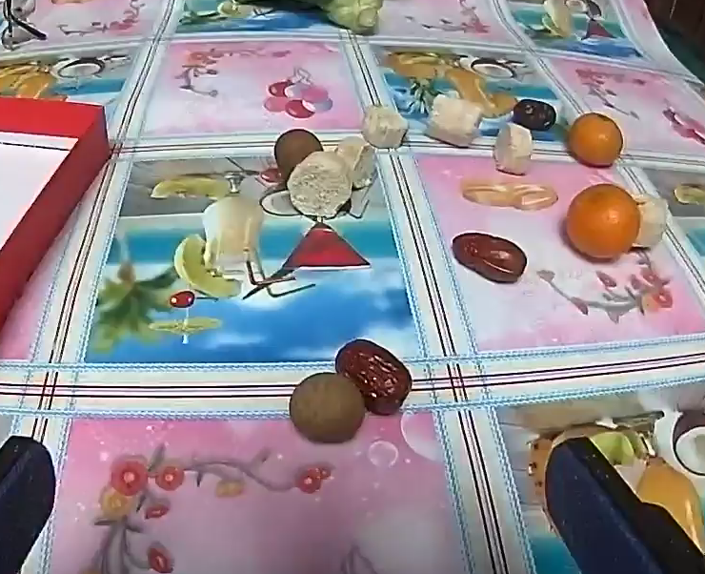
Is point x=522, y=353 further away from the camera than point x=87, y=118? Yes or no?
No.
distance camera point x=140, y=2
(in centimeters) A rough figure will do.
42
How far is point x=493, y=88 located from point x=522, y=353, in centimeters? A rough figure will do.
22
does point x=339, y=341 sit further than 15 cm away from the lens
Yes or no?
Yes.
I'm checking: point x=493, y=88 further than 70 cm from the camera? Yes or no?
No.
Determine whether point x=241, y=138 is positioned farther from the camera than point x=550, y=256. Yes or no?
Yes.
